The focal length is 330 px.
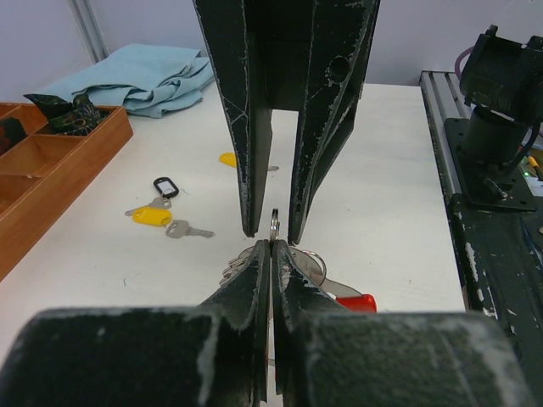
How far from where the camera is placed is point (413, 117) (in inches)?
20.84

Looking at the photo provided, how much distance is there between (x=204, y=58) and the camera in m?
0.666

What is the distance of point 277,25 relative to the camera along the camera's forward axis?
5.28 inches

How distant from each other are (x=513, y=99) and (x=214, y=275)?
340 mm

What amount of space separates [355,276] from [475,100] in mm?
241

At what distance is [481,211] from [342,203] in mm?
151

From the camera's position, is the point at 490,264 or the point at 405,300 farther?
the point at 490,264

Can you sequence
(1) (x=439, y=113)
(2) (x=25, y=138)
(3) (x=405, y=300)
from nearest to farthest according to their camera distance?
(3) (x=405, y=300), (2) (x=25, y=138), (1) (x=439, y=113)

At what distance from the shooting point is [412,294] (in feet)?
0.955

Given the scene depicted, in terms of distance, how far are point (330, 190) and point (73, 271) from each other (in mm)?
289

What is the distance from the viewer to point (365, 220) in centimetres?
36.1

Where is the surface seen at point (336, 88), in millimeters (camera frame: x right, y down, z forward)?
(23, -44, 126)

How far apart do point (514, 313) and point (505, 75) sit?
0.227 m

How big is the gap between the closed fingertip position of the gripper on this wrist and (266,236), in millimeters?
200

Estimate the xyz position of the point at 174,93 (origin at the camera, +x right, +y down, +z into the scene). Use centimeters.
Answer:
(-17.1, -18.3, 55.2)

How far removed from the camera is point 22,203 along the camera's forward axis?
333 mm

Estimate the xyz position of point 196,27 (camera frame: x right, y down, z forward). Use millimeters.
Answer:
(-170, -371, 694)

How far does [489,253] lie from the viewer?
31.8 centimetres

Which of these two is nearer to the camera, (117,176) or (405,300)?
(405,300)

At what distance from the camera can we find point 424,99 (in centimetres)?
58.4

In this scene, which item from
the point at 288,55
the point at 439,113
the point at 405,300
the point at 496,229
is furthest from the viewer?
the point at 439,113

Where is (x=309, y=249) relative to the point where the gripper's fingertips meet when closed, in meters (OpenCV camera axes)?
(0.035, 0.028, 0.185)

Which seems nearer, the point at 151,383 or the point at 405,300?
the point at 151,383

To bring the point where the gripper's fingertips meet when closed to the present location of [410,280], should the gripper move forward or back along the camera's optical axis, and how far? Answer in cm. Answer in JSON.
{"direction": "forward", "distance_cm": 15.3}

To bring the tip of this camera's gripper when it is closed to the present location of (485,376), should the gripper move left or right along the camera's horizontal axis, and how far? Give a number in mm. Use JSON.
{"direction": "right", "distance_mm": 21}

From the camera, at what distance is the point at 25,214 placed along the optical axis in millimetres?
338

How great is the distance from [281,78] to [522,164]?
406 mm
